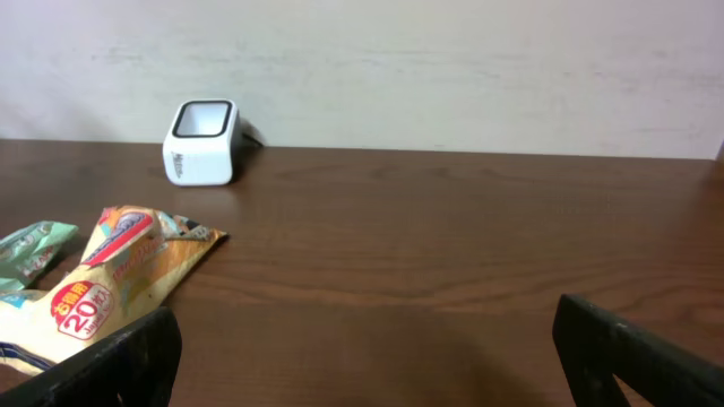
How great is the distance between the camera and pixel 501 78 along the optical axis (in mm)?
543

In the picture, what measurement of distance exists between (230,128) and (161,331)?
438mm

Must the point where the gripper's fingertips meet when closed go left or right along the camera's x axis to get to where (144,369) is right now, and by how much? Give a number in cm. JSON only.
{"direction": "left", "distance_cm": 4.6}

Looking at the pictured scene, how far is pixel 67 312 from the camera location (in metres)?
0.22

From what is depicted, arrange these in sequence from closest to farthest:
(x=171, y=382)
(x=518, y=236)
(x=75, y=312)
(x=171, y=382), (x=75, y=312), (x=518, y=236)

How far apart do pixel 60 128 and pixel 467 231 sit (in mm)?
685

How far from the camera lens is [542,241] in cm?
39.8

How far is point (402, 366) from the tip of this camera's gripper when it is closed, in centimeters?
19.5

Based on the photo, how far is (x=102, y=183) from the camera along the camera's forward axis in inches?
19.74

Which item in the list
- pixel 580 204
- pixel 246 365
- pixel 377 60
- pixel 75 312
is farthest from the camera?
pixel 377 60

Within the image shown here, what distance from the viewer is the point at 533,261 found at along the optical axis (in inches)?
14.57

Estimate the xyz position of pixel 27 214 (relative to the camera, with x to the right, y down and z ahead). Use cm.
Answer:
(-39.5, 1.5, 43.4)

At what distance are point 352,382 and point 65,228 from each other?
0.32 metres

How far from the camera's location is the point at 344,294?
0.33 metres

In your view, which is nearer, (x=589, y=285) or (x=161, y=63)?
(x=589, y=285)

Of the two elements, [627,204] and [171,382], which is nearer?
[171,382]

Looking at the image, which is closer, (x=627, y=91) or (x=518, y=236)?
(x=518, y=236)

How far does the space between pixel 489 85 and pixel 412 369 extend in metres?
0.44

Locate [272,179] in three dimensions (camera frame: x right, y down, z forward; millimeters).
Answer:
(-122, -32, 516)

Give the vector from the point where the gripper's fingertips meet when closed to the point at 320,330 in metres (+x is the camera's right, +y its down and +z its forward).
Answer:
(-0.030, 0.069, 0.200)

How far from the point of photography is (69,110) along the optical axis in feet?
1.98

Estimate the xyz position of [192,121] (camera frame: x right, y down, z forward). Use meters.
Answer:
(-0.228, -0.111, 0.502)

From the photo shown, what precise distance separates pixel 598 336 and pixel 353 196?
1.335 feet

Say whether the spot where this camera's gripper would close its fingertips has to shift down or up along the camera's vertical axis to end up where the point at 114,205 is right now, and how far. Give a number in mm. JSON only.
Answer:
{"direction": "up", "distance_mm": 31}

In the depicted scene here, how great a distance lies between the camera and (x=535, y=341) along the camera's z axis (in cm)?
28.7

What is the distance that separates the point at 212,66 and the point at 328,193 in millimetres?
278

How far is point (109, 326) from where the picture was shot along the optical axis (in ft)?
0.78
